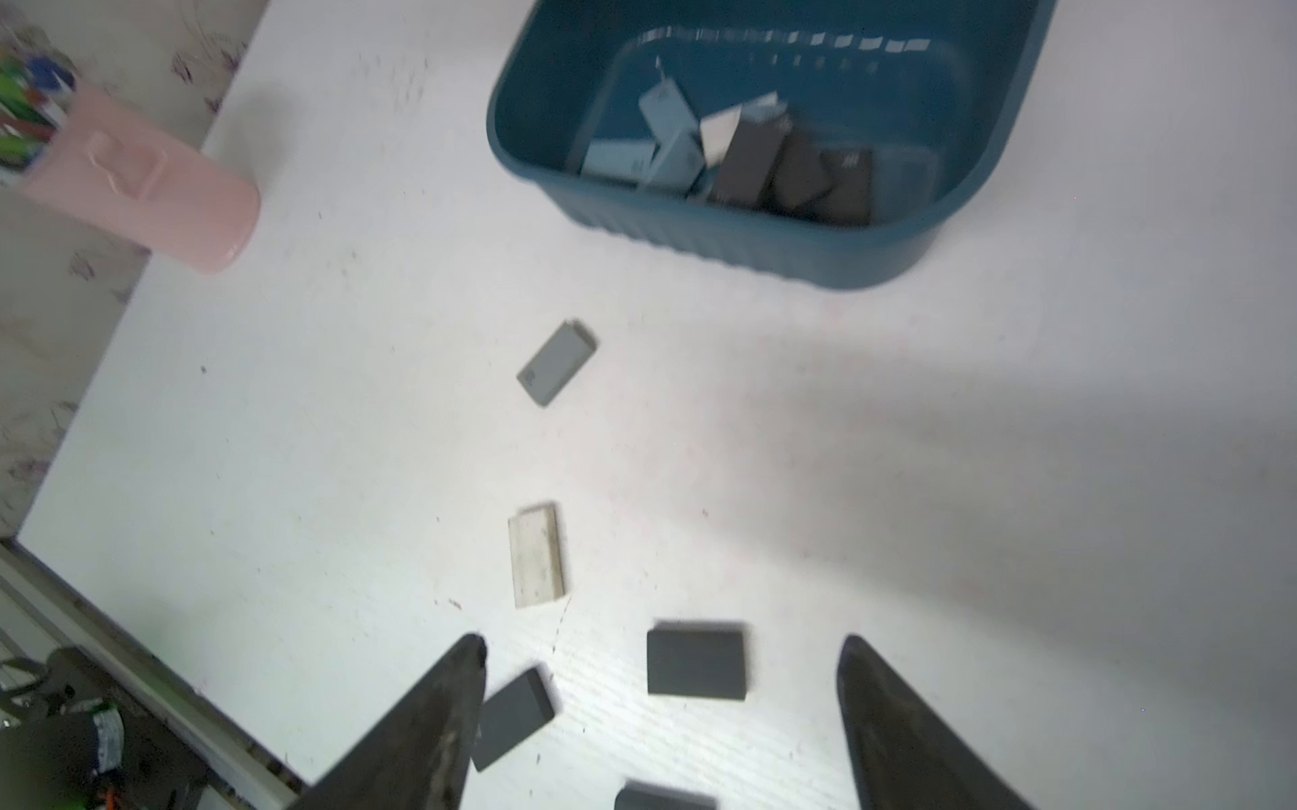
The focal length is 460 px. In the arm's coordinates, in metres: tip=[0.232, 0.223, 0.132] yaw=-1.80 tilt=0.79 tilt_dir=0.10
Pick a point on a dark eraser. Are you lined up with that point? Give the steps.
Dark eraser: pixel (696, 659)
Spot straight below the gripper: (743, 595)
Gap right in the image ≈ -0.022 m
Gap up in the image ≈ -0.027 m
Image right, in the arm's axes = (cos(yaw), sin(yaw)) = (cos(-1.80), sin(-1.80)) = (-0.227, -0.974)
Image up, in the arm's axes = (-sin(yaw), cos(yaw)) = (0.974, -0.227)
Move = gap right * image right + gap up * image up = -0.022 * (-0.227, -0.974) + (-0.027) * (0.974, -0.227) = (-0.021, 0.028) m
Goal = tip + move = (0.232, 0.223) + (-0.021, 0.028) = (0.211, 0.251) m
Length of the move = sqrt((-0.021)^2 + 0.028^2) = 0.035 m
Lined up (within 0.02 m)? 0.035 >= 0.02, so no
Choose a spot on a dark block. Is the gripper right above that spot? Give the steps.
Dark block: pixel (844, 206)
Spot straight below the gripper: (743, 595)
Gap right in the image ≈ 0.061 m
Gap up in the image ≈ 0.171 m
Image right, in the arm's axes = (cos(yaw), sin(yaw)) = (cos(-1.80), sin(-1.80)) = (-0.227, -0.974)
Image up, in the arm's axes = (-sin(yaw), cos(yaw)) = (0.974, -0.227)
Move = gap right * image right + gap up * image up = 0.061 * (-0.227, -0.974) + 0.171 * (0.974, -0.227) = (0.153, -0.098) m
Goal = tip + move = (0.232, 0.223) + (0.153, -0.098) = (0.385, 0.125) m
Length of the move = sqrt(0.153^2 + (-0.098)^2) = 0.182 m
Lined up (within 0.02 m)? 0.182 >= 0.02, so no
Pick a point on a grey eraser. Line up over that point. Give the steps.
Grey eraser: pixel (565, 352)
Spot straight below the gripper: (743, 595)
Gap right in the image ≈ -0.096 m
Gap up in the image ≈ 0.121 m
Image right, in the arm's axes = (cos(yaw), sin(yaw)) = (cos(-1.80), sin(-1.80)) = (-0.227, -0.974)
Image up, in the arm's axes = (-sin(yaw), cos(yaw)) = (0.974, -0.227)
Move = gap right * image right + gap up * image up = -0.096 * (-0.227, -0.974) + 0.121 * (0.974, -0.227) = (0.140, 0.066) m
Goal = tip + move = (0.232, 0.223) + (0.140, 0.066) = (0.372, 0.289) m
Length of the move = sqrt(0.140^2 + 0.066^2) = 0.155 m
Lined up before the move (within 0.02 m)? 0.155 >= 0.02, so no
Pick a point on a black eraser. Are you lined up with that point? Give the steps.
Black eraser: pixel (740, 187)
Spot straight below the gripper: (743, 595)
Gap right in the image ≈ 0.013 m
Gap up in the image ≈ 0.177 m
Image right, in the arm's axes = (cos(yaw), sin(yaw)) = (cos(-1.80), sin(-1.80)) = (-0.227, -0.974)
Image up, in the arm's axes = (-sin(yaw), cos(yaw)) = (0.974, -0.227)
Move = gap right * image right + gap up * image up = 0.013 * (-0.227, -0.974) + 0.177 * (0.974, -0.227) = (0.169, -0.053) m
Goal = tip + move = (0.232, 0.223) + (0.169, -0.053) = (0.401, 0.170) m
Length of the move = sqrt(0.169^2 + (-0.053)^2) = 0.177 m
Lined up (within 0.02 m)? 0.177 >= 0.02, so no
